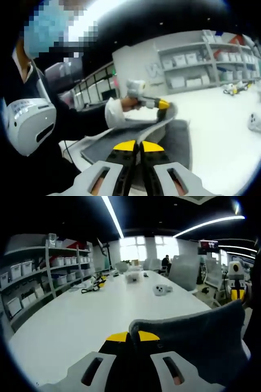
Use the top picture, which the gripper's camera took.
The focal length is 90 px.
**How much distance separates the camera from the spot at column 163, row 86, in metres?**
Approximately 2.731 m.

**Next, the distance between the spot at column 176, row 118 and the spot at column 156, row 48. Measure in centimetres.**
289.4 cm

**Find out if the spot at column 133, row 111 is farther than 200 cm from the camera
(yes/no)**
no

